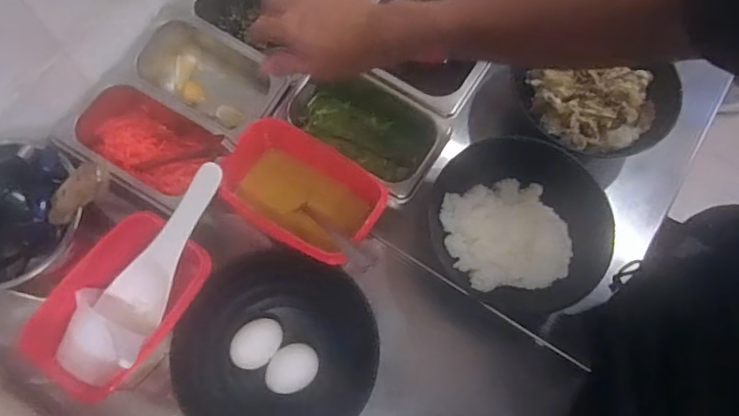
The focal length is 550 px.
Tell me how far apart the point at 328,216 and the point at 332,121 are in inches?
4.47

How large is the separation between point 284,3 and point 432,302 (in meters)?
0.34

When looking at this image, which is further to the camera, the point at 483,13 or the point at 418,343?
the point at 418,343

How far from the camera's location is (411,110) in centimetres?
60.7

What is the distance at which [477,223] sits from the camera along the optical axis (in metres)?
0.57

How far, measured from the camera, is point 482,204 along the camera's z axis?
0.57 meters

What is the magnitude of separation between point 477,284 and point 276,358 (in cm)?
21.0

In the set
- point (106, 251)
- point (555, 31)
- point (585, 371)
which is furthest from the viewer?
point (585, 371)

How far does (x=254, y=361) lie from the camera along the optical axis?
1.729 ft

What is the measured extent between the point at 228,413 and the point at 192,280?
125 mm

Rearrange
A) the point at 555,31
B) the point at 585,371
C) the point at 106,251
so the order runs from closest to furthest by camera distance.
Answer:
the point at 555,31, the point at 106,251, the point at 585,371

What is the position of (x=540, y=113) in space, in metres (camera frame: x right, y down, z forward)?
(0.193, -0.106, 0.620)

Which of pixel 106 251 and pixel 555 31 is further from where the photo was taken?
pixel 106 251

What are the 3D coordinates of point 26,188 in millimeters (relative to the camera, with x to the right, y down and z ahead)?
(-331, -19, 533)

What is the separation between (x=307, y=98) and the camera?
0.63 m

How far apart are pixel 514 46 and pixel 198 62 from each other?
0.39 meters

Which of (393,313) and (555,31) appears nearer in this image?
(555,31)

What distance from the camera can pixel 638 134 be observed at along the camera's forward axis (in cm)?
61.0

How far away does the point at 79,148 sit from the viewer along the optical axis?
0.57 m

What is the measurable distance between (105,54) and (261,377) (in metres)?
0.38

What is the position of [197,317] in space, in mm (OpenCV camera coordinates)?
(-167, 106, 534)

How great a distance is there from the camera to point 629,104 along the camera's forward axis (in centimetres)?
59.4

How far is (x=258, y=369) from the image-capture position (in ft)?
1.73
